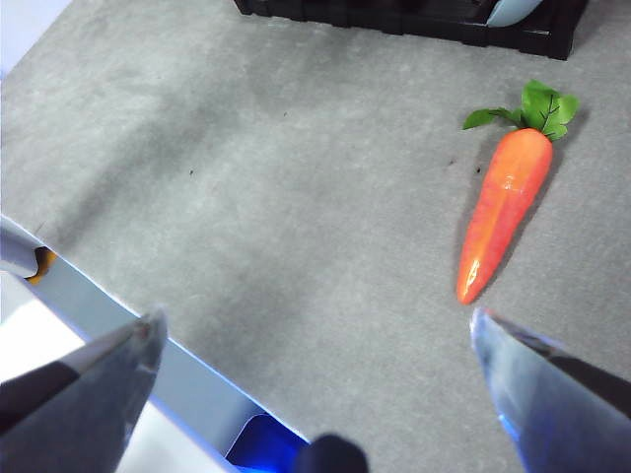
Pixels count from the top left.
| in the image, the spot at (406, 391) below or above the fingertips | below |
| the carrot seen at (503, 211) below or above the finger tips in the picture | above |
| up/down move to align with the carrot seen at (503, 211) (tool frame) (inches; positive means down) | 1.2 |
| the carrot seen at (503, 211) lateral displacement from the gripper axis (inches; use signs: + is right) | 5.2 |
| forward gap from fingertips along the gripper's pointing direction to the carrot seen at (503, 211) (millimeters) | 197 |
